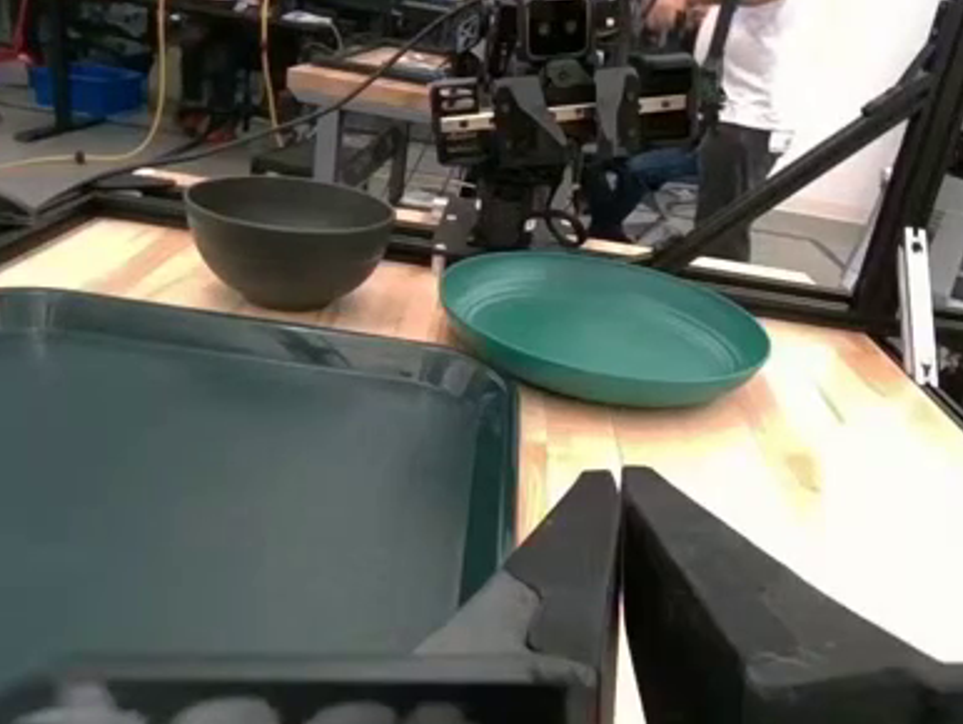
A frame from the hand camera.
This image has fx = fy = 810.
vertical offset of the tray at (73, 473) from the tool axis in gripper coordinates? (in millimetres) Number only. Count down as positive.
119

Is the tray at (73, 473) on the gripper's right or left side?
left

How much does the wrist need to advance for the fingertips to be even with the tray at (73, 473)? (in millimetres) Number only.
236

